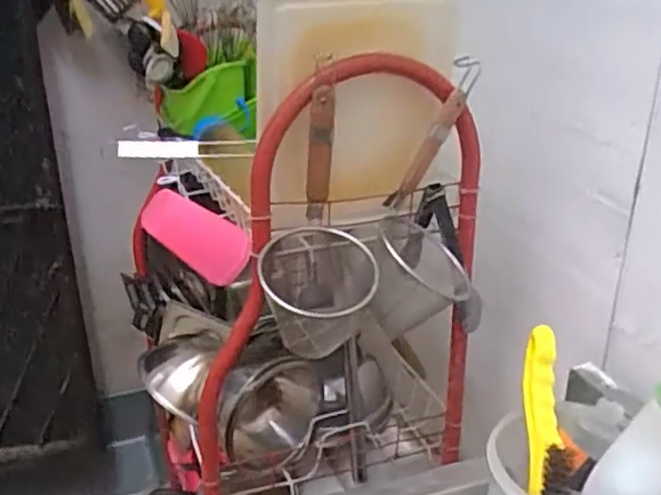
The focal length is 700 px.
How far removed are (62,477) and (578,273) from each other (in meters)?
1.457

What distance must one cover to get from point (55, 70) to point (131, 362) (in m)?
0.976

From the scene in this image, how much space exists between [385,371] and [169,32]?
2.371ft

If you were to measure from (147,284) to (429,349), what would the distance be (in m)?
0.610

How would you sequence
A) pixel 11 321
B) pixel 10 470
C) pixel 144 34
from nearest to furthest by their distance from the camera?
pixel 144 34 → pixel 11 321 → pixel 10 470

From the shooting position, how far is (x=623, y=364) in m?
0.853

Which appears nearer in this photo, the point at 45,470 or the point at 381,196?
the point at 381,196

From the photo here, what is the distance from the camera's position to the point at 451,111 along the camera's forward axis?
0.829 meters

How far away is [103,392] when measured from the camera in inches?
65.06

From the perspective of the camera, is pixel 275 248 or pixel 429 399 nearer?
pixel 275 248

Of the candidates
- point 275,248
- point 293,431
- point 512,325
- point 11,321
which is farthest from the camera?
point 11,321

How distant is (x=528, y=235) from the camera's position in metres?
1.101

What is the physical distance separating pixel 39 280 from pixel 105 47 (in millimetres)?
587

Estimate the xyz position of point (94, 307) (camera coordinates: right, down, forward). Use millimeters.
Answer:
(-524, 133, 1532)

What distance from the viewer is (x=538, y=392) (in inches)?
28.65

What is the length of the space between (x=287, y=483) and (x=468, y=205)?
1.554 ft

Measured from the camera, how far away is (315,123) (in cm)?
78.1

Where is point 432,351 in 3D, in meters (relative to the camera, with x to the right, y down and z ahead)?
(0.216, 0.222, 1.491)

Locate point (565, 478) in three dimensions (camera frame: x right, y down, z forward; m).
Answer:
(0.228, 0.224, 0.682)

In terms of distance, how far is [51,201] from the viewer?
150.7cm

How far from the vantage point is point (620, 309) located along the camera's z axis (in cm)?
85.2

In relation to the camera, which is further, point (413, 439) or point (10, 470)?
point (10, 470)

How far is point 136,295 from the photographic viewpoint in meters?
1.444
